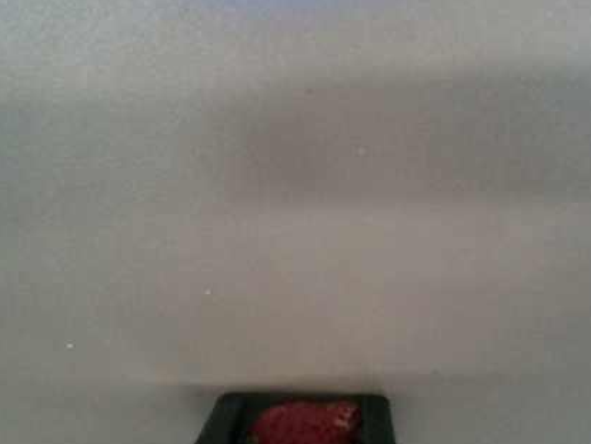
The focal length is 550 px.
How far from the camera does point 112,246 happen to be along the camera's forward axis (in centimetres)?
14.5

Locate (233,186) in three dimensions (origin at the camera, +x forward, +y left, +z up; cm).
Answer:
(13.7, 1.5, 0.9)

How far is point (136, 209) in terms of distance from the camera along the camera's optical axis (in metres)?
0.141

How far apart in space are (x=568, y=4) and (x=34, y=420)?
0.177 m

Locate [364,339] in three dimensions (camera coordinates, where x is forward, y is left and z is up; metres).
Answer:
(0.147, -0.019, -0.031)

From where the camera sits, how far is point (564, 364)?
14.3cm

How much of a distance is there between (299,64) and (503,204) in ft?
0.195

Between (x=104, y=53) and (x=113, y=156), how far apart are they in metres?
0.024

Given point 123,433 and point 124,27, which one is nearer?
point 124,27

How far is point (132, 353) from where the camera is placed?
6.06 inches

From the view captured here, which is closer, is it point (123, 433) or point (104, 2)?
point (104, 2)

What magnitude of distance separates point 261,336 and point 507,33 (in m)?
0.096

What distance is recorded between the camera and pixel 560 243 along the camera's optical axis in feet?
0.437

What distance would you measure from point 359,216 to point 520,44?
54 mm

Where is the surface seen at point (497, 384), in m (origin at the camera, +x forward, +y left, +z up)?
(0.147, -0.056, -0.045)

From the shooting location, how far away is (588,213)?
13.0 cm

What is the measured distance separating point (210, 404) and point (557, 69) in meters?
0.125

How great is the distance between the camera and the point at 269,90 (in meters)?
0.129

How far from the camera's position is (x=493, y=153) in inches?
5.06

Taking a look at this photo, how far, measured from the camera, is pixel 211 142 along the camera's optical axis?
134 millimetres
